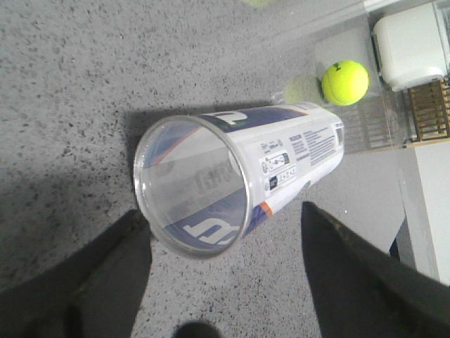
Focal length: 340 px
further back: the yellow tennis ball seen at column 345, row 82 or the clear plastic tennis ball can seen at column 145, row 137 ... the yellow tennis ball
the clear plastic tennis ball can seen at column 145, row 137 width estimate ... 70 mm
